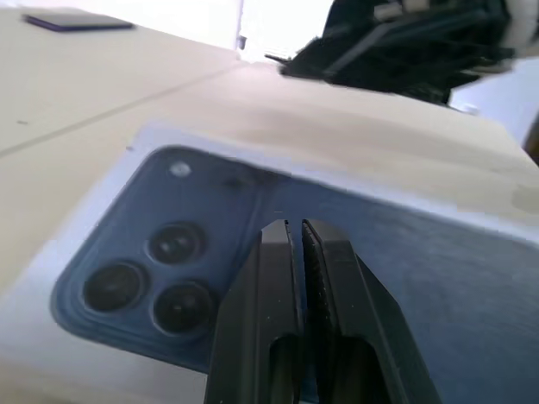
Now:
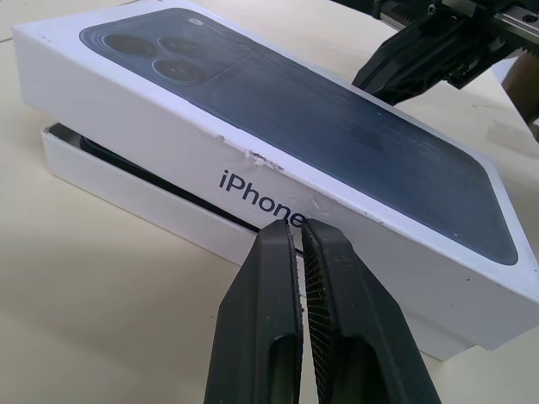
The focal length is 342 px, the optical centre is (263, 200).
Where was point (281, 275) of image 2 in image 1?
on the gripper
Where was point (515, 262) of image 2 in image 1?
out of view
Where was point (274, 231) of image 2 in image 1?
on the gripper
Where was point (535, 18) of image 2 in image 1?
out of view
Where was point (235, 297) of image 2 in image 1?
on the gripper
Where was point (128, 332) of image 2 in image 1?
out of view
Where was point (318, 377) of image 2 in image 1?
on the gripper
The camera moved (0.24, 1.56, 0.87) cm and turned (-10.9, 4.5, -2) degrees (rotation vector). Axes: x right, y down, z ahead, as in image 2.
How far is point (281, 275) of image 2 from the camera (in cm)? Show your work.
In image 1: it moves with the camera, so can't triangulate
Depth ≈ 7.0 cm
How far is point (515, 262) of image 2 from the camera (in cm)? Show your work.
In image 1: out of view, so can't triangulate
Depth ≈ 10.5 cm
